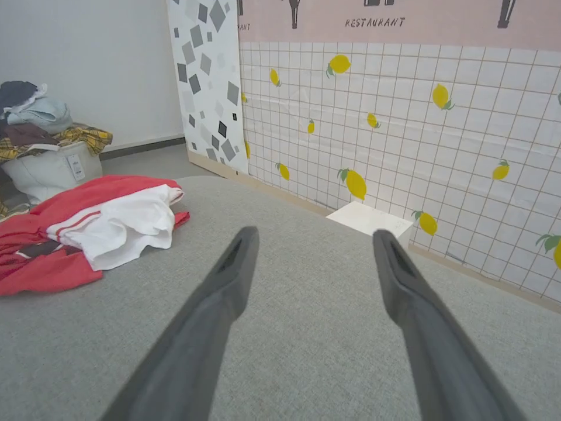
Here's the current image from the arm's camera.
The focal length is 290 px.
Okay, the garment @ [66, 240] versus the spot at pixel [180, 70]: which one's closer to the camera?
The garment @ [66, 240].
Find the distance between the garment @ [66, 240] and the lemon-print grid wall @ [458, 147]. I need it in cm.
78.5 cm.
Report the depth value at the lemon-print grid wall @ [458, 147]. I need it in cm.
67.7 cm.
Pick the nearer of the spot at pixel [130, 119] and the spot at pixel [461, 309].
The spot at pixel [461, 309].
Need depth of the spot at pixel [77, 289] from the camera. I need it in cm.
30.4 cm.
